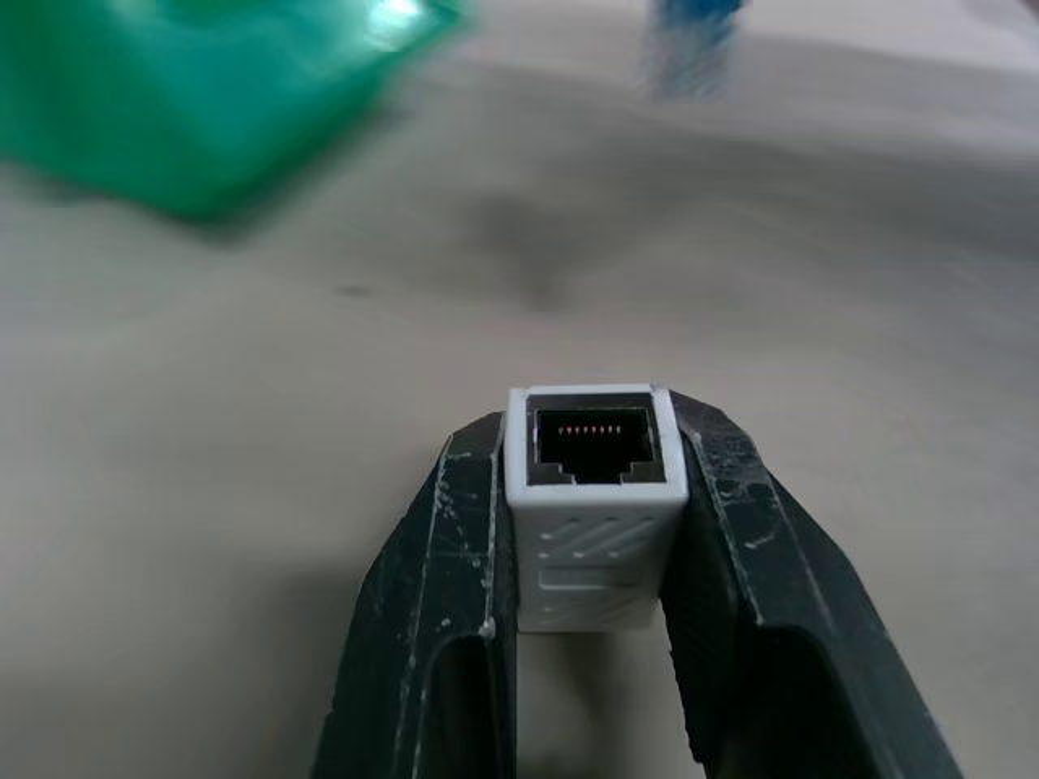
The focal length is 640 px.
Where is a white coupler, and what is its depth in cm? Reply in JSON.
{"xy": [591, 494], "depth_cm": 7.1}
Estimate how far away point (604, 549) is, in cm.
7.6
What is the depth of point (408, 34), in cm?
19.4
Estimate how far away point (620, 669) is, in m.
0.086
